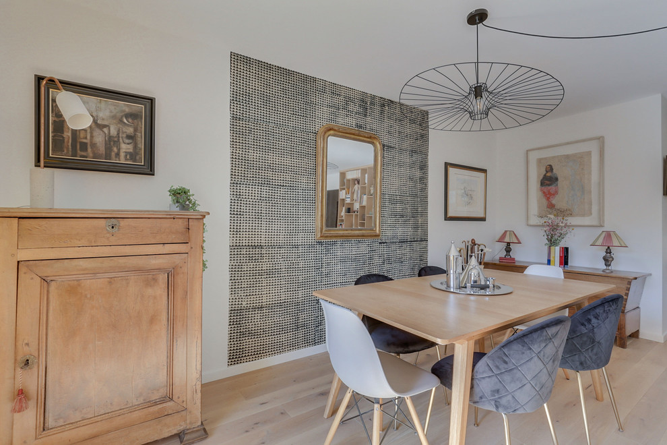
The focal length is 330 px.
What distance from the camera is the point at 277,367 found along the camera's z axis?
2729 mm

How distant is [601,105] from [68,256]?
4.87 m

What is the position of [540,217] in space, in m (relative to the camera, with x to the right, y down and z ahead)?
(2.65, -0.06, 4.23)

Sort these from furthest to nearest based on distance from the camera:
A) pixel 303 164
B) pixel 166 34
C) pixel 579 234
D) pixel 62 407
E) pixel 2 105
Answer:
pixel 579 234 > pixel 303 164 > pixel 166 34 > pixel 2 105 > pixel 62 407

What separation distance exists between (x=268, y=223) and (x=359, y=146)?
1210mm

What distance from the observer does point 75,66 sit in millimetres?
1999

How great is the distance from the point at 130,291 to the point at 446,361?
1.61 metres

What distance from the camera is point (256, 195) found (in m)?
2.66

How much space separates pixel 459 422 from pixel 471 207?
344cm

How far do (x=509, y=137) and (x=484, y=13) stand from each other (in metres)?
2.95

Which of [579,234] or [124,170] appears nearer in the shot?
[124,170]

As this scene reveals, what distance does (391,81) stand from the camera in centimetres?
306

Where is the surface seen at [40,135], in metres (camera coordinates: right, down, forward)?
(-1.64, -0.49, 1.86)

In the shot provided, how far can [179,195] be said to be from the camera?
201 cm

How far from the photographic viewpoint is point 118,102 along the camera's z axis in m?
2.09

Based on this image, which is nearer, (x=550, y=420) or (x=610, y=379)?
(x=550, y=420)

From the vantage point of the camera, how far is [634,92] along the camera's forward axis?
3.26 meters

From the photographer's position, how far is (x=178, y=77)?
7.71ft

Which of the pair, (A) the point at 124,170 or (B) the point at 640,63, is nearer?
(A) the point at 124,170

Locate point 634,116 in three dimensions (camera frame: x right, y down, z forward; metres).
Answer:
(3.17, -1.11, 3.48)

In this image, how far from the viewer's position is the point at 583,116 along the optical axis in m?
3.86

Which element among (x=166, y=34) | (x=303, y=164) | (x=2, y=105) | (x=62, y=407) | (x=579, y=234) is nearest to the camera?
(x=62, y=407)

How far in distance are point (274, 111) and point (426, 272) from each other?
2100mm
